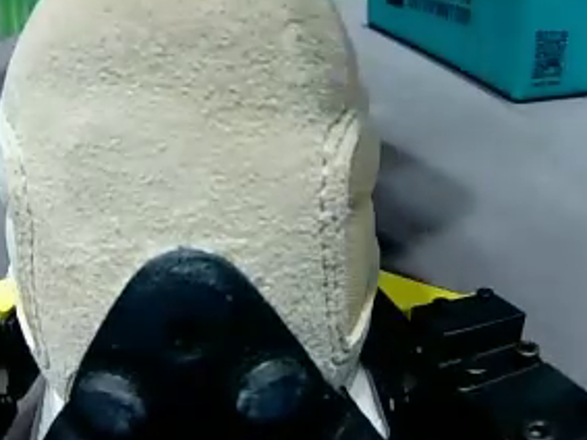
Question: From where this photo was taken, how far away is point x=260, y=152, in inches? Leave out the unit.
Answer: 2.7

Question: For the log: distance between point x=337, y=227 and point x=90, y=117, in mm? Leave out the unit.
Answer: 45

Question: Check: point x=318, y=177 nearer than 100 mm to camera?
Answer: Yes

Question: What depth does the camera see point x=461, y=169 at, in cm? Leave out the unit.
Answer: 24.3

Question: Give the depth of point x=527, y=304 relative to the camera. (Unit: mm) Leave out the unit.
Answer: 154

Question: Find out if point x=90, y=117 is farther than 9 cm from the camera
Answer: No

